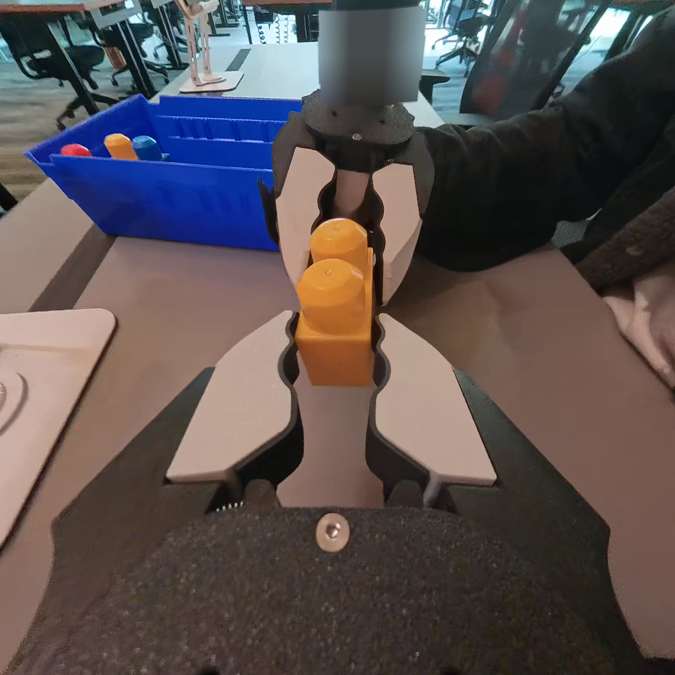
The tabletop seen at [164, 284] appears at a camera distance of 324 millimetres.
A string stretched from the tabletop seen at [164, 284] to the bin seen at [164, 193] would measure 97 millimetres.
Between the block seen at [334, 328] and the bin seen at [164, 193], the one more in the foreground is the block.
The distance from the camera to the point at [499, 452] is 68 millimetres.
The point at [462, 21] is at a depth of 3044 millimetres.
By my estimate, the point at [259, 338] is 106 millimetres from the camera.
